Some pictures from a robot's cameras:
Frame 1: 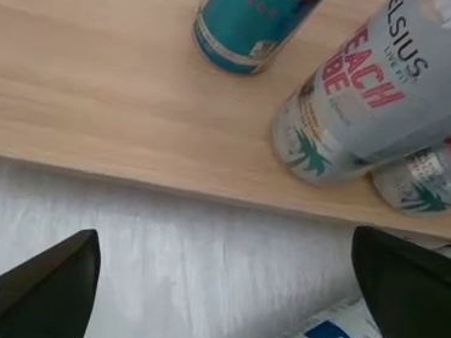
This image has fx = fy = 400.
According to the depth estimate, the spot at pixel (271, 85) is 9.3 inches from the camera.
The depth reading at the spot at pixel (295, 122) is 7.8 inches.
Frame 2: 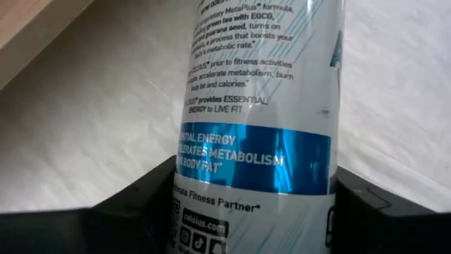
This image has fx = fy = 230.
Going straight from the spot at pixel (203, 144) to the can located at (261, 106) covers 0.8 inches.
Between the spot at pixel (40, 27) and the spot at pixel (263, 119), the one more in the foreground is the spot at pixel (263, 119).
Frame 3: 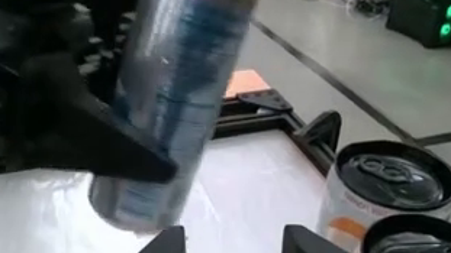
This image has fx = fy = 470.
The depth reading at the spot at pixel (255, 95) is 26.2 inches.
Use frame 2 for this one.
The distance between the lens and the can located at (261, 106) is 2.5 inches.
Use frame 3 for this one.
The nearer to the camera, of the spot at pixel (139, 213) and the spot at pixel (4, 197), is the spot at pixel (139, 213).
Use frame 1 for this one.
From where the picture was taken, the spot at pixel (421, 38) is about 5.1 inches away.
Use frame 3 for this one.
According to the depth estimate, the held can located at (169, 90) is 8.3 inches from the camera.
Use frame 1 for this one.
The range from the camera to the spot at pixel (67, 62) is 7.8 inches.
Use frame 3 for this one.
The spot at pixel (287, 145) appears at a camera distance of 23.6 inches.
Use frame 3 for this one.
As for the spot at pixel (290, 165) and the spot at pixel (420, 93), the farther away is the spot at pixel (420, 93).
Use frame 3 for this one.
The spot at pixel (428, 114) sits 89.1 inches from the camera.
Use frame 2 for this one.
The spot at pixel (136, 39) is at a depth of 5.0 inches.
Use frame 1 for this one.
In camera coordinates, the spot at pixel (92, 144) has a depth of 7.5 inches.
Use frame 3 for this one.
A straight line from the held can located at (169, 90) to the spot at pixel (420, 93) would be 96.6 inches long.
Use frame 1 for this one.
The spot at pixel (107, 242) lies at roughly 8.7 inches from the camera.
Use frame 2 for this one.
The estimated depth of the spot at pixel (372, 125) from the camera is 4.5 inches.
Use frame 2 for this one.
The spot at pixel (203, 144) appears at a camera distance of 2.7 inches.
